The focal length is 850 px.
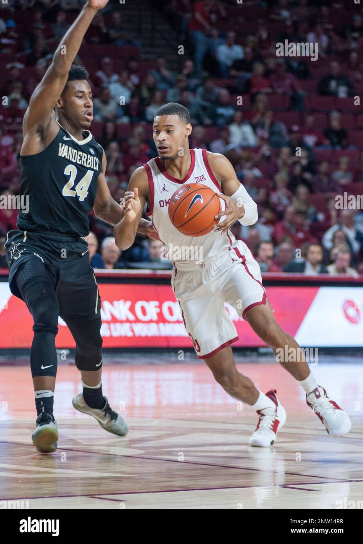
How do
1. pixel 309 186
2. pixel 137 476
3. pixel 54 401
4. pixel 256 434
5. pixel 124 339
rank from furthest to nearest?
pixel 309 186 > pixel 124 339 > pixel 54 401 > pixel 256 434 > pixel 137 476

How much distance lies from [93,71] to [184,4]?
400 centimetres

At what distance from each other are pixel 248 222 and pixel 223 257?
0.32 m

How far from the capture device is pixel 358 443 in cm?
548

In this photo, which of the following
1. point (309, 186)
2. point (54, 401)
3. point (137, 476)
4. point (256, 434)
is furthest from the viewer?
point (309, 186)

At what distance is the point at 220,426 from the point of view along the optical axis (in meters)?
6.39

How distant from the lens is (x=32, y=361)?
495cm

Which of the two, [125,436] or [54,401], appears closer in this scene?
[125,436]

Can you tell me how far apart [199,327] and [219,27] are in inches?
583

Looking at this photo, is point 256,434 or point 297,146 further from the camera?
point 297,146

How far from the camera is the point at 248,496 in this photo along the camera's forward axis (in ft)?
11.9

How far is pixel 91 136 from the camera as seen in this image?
560 cm

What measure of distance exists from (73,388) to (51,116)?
4.06 m

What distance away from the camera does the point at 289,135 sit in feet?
58.1

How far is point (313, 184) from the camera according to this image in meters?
16.9

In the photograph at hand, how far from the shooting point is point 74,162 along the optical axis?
5375 mm

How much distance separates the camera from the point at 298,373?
557 cm

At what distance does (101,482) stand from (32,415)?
2903 mm

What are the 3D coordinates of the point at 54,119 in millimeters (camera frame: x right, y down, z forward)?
(-792, -951, 5328)

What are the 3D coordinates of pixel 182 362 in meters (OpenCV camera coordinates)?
(0.01, 1.29, 12.22)

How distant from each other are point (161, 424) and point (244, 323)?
6.46 metres

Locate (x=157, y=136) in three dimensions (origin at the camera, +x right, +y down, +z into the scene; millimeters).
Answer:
(-161, -921, 5820)

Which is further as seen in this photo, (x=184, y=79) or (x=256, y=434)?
(x=184, y=79)
